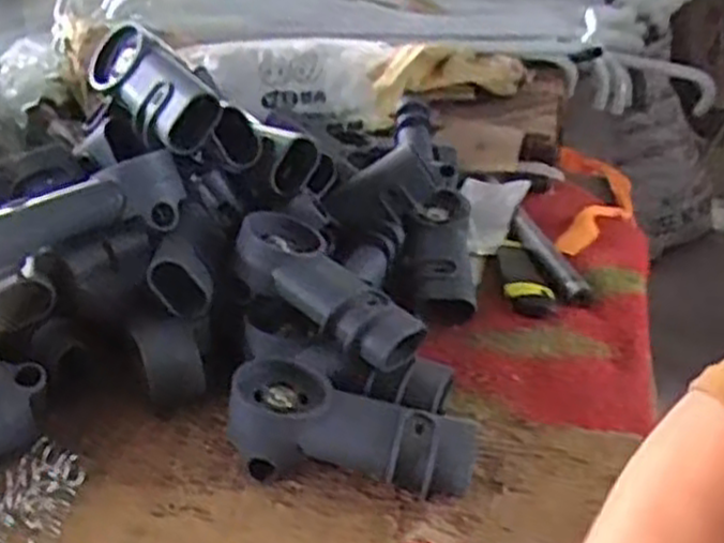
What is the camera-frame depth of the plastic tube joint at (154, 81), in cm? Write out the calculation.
Edge pixels: (102, 42), (206, 142)
Real size across the line of sight ≈ 12.0 cm
Apparent size = sqrt((206 - 102)^2 + (142 - 42)^2) = 144 px
Focal length ≈ 810 px
Distance = focal length * real size / apparent size = 810 * 12.0 / 144 = 67.5 cm
